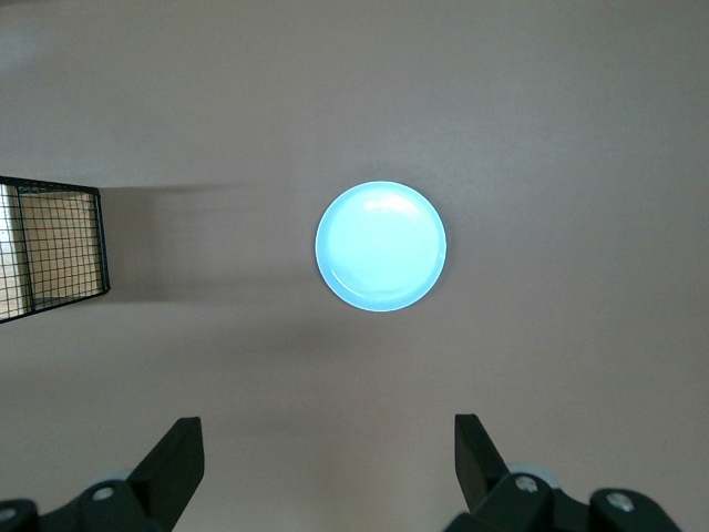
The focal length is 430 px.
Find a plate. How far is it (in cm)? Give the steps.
Position in the image: (380, 238)
Edge pixels: (315, 246), (445, 246)
Apparent size = 445 - 315 = 130 px
True size ~ 18.5 cm
Depth = focal length * true size / apparent size = 430 * 18.5 / 130 = 61.2 cm
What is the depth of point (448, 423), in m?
0.647
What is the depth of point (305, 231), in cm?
62.2
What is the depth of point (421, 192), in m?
0.608
